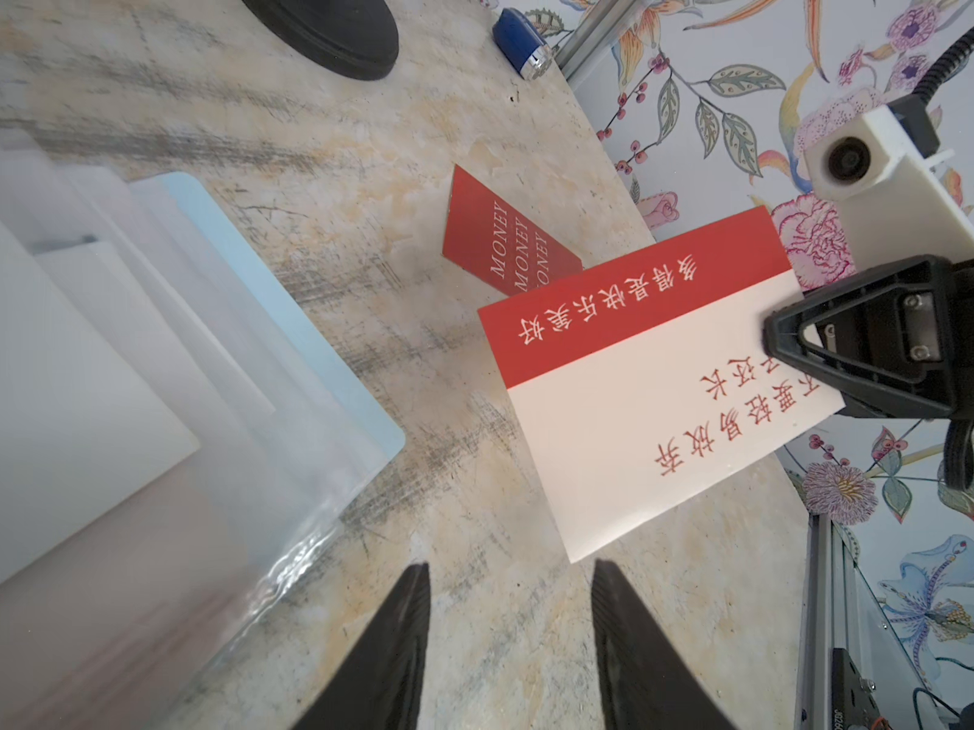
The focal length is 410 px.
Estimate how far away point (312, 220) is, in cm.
20.8
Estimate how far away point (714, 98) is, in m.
0.545
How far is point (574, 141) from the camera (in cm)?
50.6
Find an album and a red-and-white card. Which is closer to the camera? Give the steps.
Album: at (296, 328), depth: about 17.9 cm
Red-and-white card: at (619, 412), depth: about 15.0 cm
Depths: 15.0 < 17.9
Closer to the camera: red-and-white card
